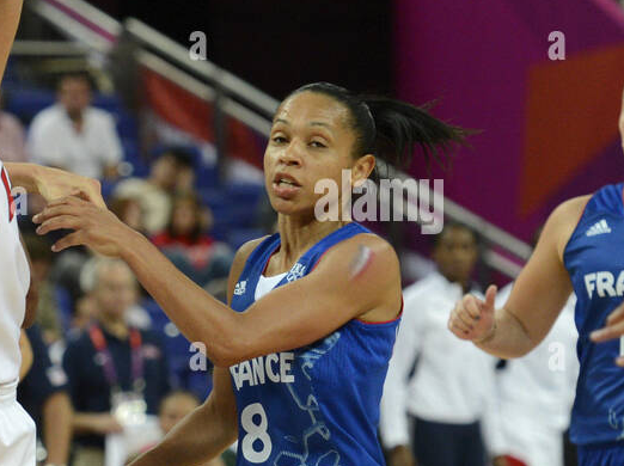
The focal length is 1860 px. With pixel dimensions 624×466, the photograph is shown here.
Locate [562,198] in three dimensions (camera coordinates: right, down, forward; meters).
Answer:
(1.64, -0.22, 12.09)

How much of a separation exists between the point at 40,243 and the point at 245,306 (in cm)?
355

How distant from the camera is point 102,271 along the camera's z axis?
28.7ft

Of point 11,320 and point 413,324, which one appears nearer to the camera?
point 11,320

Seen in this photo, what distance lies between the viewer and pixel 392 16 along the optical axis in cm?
1519

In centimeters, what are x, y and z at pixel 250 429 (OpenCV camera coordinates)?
(-14, 45, 427)

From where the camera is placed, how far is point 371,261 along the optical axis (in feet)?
13.9

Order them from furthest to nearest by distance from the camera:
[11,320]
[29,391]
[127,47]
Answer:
[127,47]
[29,391]
[11,320]

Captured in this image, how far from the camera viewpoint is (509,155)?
12.6 meters

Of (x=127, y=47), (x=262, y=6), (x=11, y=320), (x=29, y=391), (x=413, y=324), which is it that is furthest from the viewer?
(x=262, y=6)

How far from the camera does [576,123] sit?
12.1 metres

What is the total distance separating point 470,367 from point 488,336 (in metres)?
4.70

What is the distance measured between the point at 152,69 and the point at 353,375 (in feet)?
26.8

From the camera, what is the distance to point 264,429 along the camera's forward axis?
424 centimetres

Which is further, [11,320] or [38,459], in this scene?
[38,459]

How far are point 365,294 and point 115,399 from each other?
463 cm

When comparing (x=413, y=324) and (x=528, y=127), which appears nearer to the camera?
(x=413, y=324)

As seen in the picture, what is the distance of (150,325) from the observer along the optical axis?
31.8 feet

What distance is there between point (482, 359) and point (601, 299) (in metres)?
4.20

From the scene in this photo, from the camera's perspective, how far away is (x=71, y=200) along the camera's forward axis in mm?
3822

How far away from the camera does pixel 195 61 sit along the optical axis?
12083 millimetres

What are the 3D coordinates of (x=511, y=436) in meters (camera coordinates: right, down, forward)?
(1.04, 1.06, 9.63)

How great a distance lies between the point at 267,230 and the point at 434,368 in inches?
60.1
